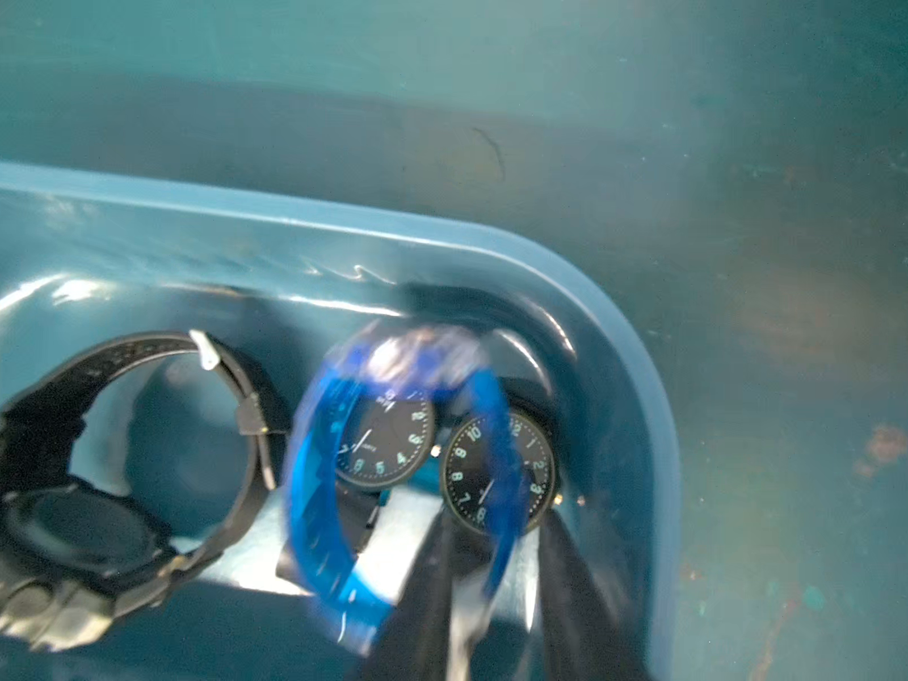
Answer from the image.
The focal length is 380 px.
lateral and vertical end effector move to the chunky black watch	left by 4.6 inches; down by 0.4 inches
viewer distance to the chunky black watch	4.0 inches
